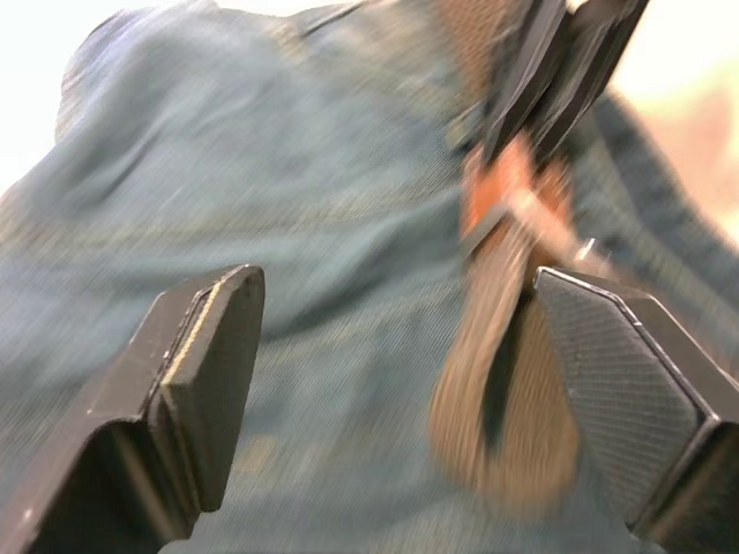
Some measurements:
quick q: the spot at (x=169, y=320) under 2 inches from the cam?
Answer: No
dist the spot at (x=676, y=345) to the spot at (x=169, y=320)?
Answer: 3.0 inches
How far into the scene is the spot at (x=228, y=289), counting from the camera?
Answer: 3.2 inches
